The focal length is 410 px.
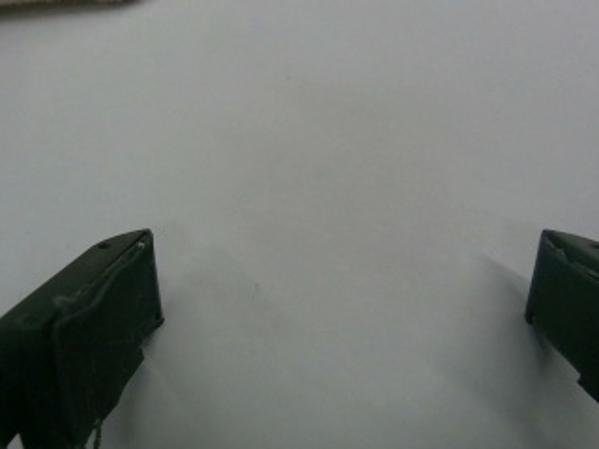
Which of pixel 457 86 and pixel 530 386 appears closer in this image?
pixel 530 386

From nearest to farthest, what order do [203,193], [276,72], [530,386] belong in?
[530,386]
[203,193]
[276,72]

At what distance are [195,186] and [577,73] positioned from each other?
134mm

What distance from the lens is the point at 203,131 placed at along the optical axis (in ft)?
0.416

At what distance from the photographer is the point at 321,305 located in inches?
4.00

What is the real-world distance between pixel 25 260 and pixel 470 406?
11.7 centimetres

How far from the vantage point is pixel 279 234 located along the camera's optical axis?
111 mm

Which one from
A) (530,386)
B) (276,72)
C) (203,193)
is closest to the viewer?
(530,386)

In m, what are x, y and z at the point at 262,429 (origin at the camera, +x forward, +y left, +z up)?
(0.090, 0.008, -0.045)

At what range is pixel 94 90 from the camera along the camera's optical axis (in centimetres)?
13.6

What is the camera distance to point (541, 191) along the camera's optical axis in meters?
0.116

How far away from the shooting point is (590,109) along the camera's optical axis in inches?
5.13

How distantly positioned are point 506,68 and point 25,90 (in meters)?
0.163

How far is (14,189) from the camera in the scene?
119 millimetres

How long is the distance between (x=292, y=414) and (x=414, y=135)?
0.284 feet

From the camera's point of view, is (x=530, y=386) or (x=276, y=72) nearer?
(x=530, y=386)

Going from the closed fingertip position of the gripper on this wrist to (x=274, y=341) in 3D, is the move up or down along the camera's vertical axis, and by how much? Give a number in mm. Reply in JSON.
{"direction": "down", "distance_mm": 22}

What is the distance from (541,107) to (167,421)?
0.466 ft

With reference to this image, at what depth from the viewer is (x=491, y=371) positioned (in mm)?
94

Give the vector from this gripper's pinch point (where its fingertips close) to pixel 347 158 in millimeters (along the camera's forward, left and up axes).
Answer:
(10, -3, 26)

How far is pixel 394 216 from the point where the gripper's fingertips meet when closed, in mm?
17

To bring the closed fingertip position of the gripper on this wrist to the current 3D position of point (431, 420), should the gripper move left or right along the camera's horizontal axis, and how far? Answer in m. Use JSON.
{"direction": "right", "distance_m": 0.018}

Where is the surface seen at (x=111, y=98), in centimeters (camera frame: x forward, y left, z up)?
(13.4, 6.1, 4.1)

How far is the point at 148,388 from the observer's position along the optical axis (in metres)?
0.094

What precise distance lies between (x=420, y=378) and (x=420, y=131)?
2.87 inches

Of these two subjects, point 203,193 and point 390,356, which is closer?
point 390,356

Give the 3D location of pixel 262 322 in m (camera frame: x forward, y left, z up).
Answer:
(0.100, 0.009, -0.024)
